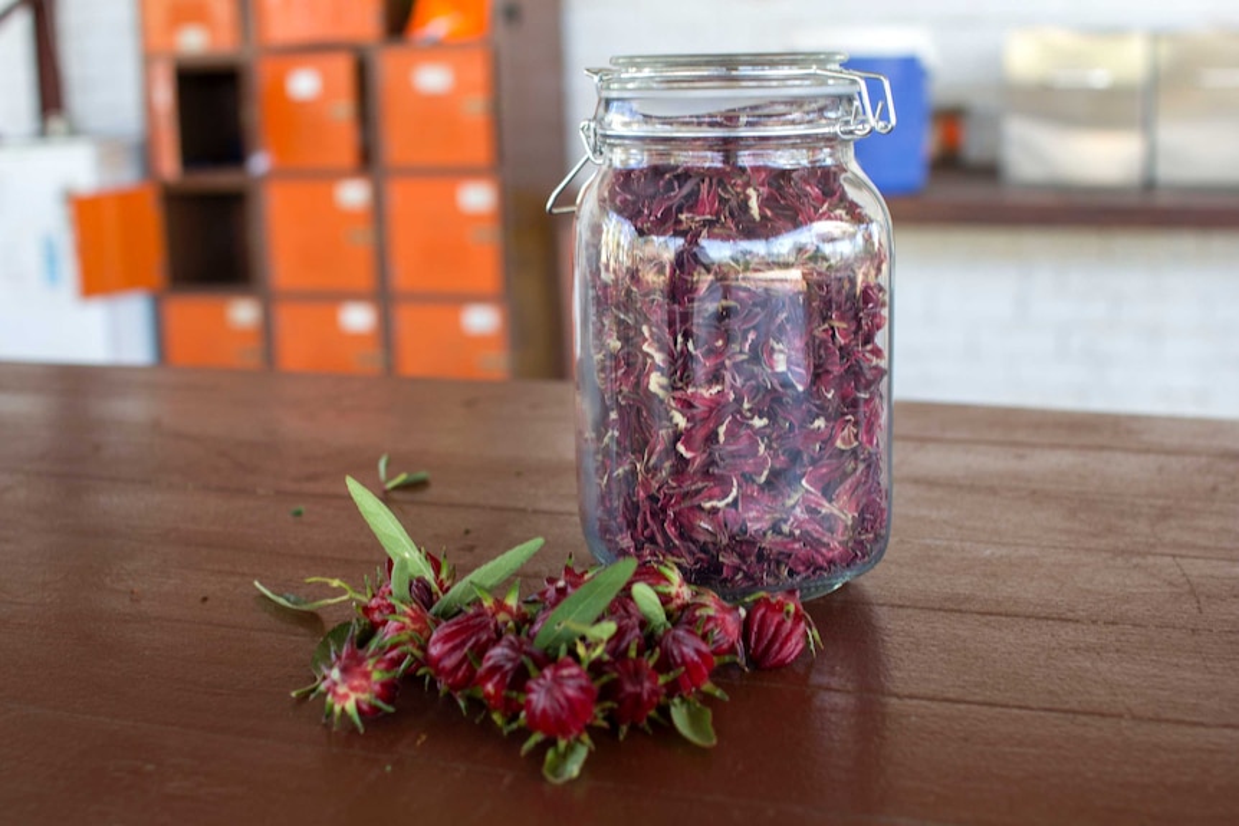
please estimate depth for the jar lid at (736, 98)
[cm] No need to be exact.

About 82 cm.

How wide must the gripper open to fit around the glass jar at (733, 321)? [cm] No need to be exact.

About 11 cm.

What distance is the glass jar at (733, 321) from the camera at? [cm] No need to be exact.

About 82 cm.

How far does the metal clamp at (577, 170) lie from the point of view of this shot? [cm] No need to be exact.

About 90 cm.

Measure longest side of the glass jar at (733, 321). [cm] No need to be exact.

About 20 cm.

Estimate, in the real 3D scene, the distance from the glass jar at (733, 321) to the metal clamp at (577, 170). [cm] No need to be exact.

About 12 cm.

